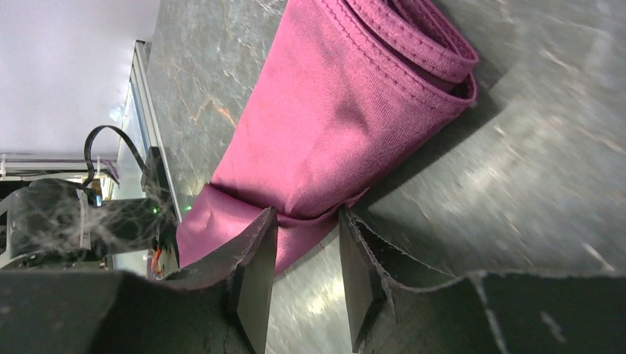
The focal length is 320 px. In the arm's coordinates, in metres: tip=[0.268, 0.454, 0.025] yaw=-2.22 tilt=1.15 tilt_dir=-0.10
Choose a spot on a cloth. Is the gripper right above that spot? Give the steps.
Cloth: pixel (366, 84)
Going straight down, the gripper lands at: (307, 213)
Error right in the picture ≈ 0.049 m
Error up in the picture ≈ 0.047 m
Picture right, in the arm's axes = (cos(yaw), sin(yaw)) = (cos(-2.22), sin(-2.22)) = (-0.605, -0.797)
Picture up, in the arm's axes = (-sin(yaw), cos(yaw)) = (0.797, -0.605)
Move = error right × picture right + error up × picture up = 0.049 × (-0.605, -0.797) + 0.047 × (0.797, -0.605) = (0.008, -0.067) m
New position = tip + move = (0.268, 0.454) + (0.008, -0.067) = (0.276, 0.387) m
Length of the move = √(0.008² + (-0.067)²) = 0.067 m
Lined up (within 0.02 m)? 0.067 ≥ 0.02, so no
